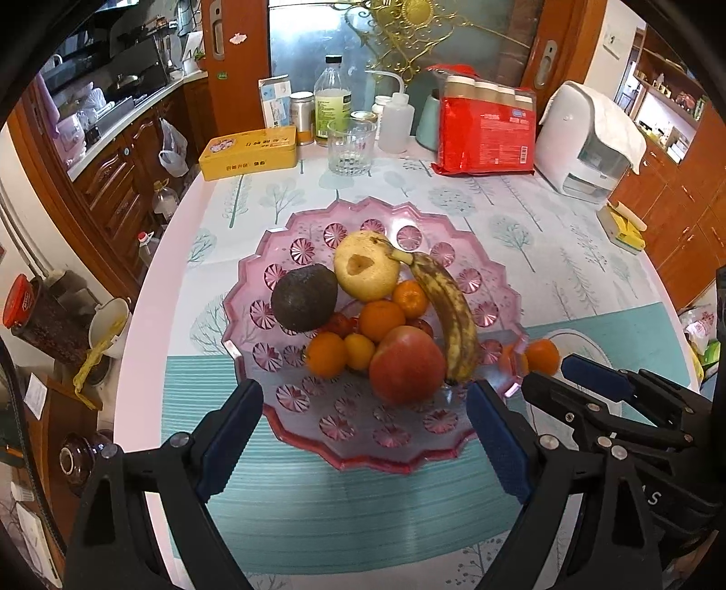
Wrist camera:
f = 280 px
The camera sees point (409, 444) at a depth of 18.9 cm.
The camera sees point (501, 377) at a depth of 21.8 cm.
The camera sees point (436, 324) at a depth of 29.8 cm.
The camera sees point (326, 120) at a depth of 44.9 cm.
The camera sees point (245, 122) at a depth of 50.0 cm.
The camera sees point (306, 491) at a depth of 20.9 cm.
